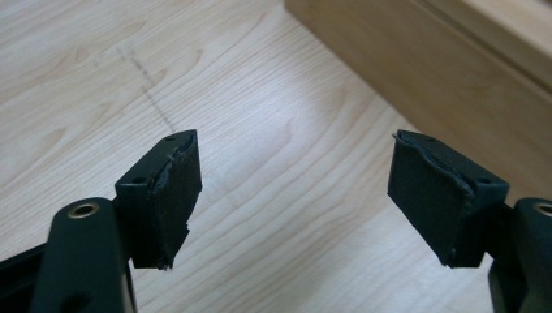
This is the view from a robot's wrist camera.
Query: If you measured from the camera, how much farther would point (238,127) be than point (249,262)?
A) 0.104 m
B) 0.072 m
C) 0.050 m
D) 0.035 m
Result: D)
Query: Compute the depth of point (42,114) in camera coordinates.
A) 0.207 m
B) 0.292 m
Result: A)
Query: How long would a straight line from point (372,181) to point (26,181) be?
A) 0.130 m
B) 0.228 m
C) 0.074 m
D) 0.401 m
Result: B)
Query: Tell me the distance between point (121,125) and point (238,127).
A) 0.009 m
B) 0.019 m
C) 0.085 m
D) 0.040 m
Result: C)
